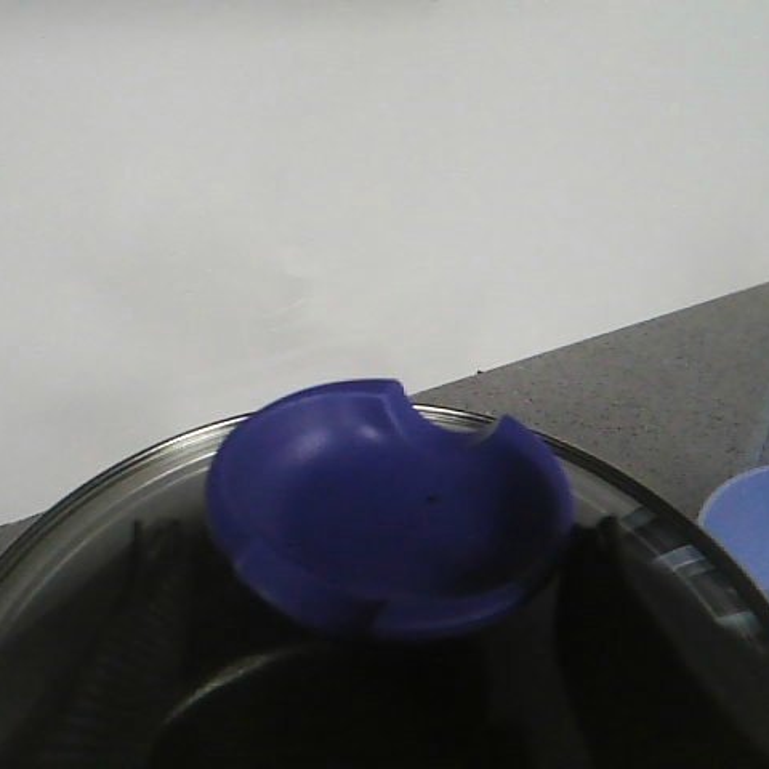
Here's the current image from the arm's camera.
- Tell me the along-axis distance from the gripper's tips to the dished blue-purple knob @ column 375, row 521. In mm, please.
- The dished blue-purple knob @ column 375, row 521 is 10mm ahead.
